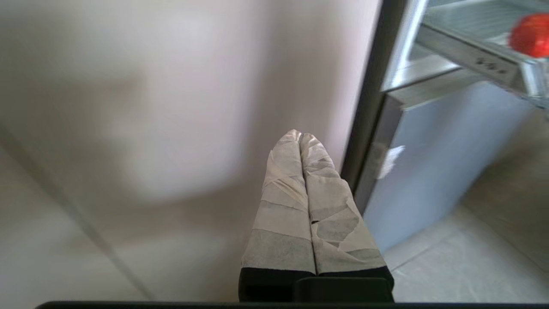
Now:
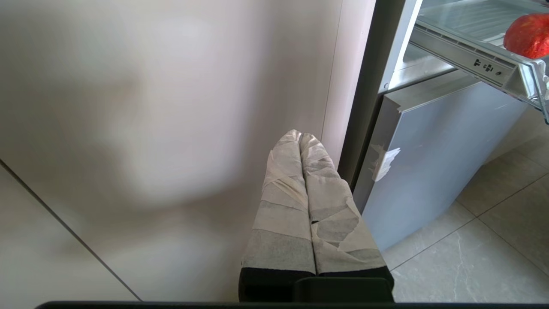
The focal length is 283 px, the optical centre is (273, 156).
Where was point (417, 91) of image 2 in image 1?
[421, 89]
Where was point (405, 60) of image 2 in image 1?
[408, 59]
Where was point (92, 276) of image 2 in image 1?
[97, 271]
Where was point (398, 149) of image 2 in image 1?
[402, 147]
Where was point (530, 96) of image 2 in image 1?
[532, 94]
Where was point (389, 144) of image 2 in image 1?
[392, 142]
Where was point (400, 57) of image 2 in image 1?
[403, 56]
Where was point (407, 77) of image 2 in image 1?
[410, 76]
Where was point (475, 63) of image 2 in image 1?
[478, 62]
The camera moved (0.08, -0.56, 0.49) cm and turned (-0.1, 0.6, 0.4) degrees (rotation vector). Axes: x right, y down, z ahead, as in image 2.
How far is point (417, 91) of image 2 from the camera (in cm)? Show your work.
Match in image 1: (421, 89)
Lens distortion: small
With the camera's turn undone = (421, 89) rotated by (0.1, -0.6, -0.4) degrees = (417, 88)
Parallax in y = 88 - 91 = -3 px, too small to triangulate
Depth by eye ≈ 55.2 cm
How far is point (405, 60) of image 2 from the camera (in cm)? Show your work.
Match in image 1: (408, 59)
Lens distortion: small
With the camera's turn undone = (408, 59) rotated by (0.1, -0.6, -0.4) degrees = (404, 58)
Parallax in y = 58 - 60 = -2 px, too small to triangulate
Depth by eye ≈ 52.9 cm
